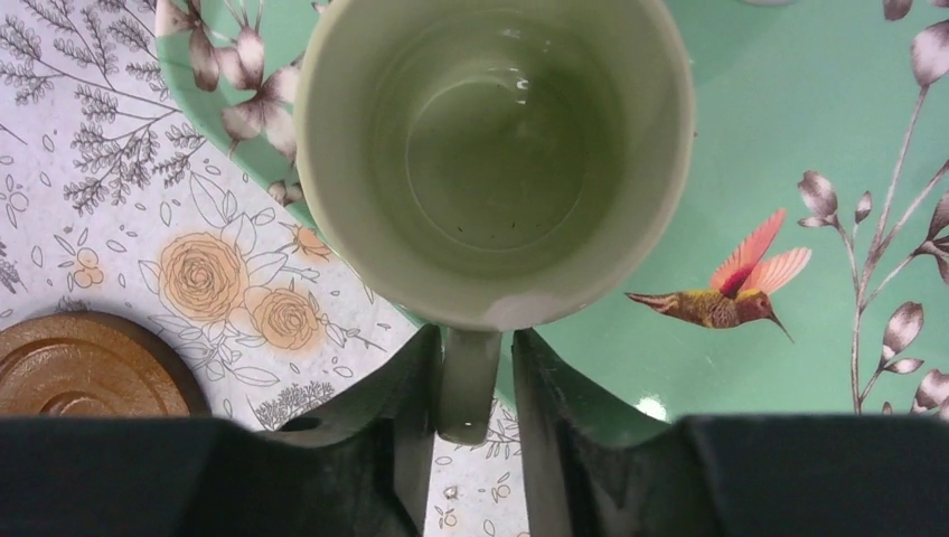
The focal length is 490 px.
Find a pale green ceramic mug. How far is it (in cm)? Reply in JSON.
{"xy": [496, 112], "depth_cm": 13.5}
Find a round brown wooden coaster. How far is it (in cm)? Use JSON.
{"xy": [87, 366], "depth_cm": 20.7}
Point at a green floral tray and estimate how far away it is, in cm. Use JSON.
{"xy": [818, 159], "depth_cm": 18.6}
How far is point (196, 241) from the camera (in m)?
0.21
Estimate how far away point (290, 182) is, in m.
0.19
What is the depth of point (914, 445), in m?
0.03
